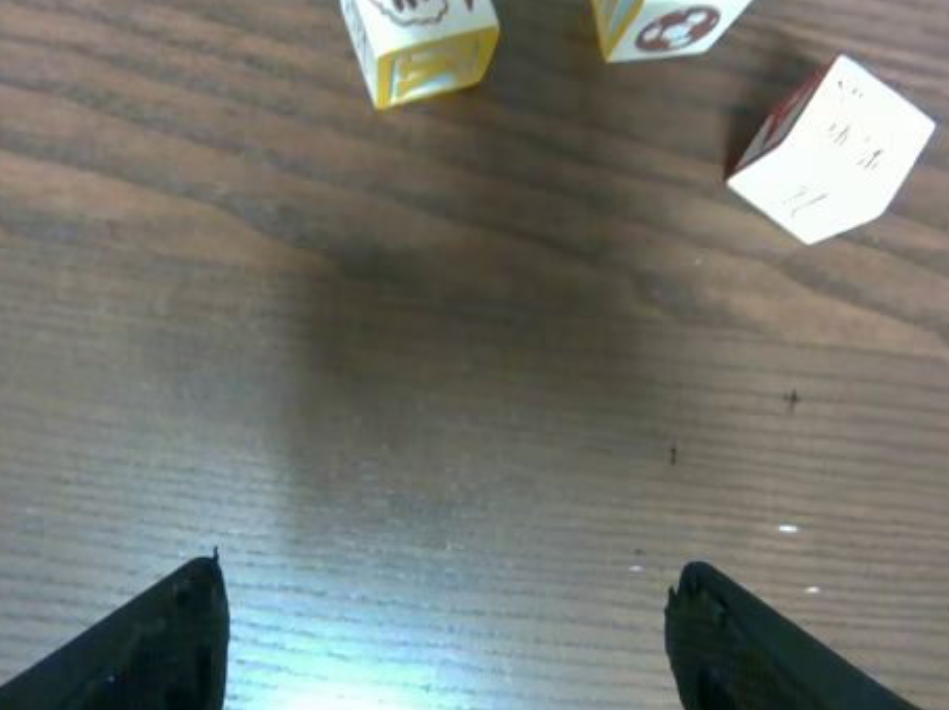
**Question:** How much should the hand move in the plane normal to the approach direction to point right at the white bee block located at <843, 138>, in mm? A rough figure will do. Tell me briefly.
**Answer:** Shift 96 millimetres to the right and 48 millimetres up.

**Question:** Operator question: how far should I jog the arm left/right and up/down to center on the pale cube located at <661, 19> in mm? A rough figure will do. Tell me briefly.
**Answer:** Shift 54 millimetres to the right and 74 millimetres up.

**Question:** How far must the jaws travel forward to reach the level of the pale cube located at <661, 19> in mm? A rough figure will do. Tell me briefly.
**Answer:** 120 millimetres forward.

